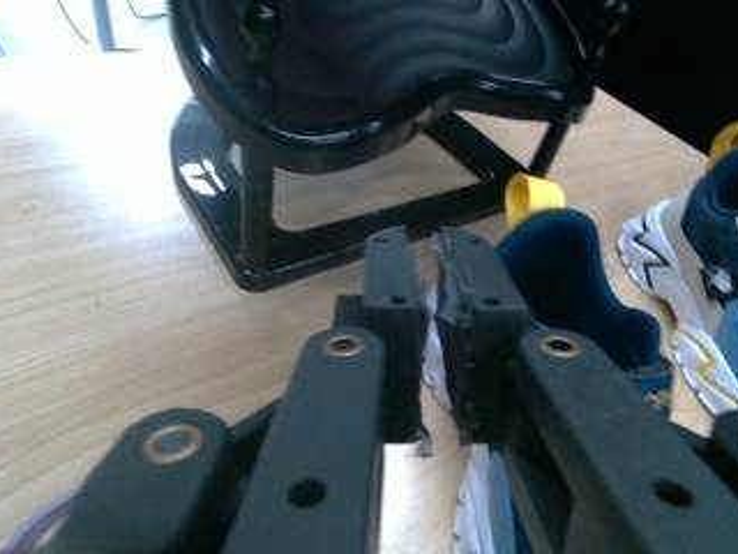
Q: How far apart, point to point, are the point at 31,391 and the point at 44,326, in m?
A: Estimated: 0.04 m.
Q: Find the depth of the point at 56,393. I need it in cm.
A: It's about 23 cm away.
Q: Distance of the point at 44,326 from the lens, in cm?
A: That's 25 cm.
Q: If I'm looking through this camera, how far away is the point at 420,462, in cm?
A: Looks like 24 cm.
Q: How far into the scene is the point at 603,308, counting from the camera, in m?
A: About 0.22 m.
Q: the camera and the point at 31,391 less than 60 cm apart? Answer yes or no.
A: yes
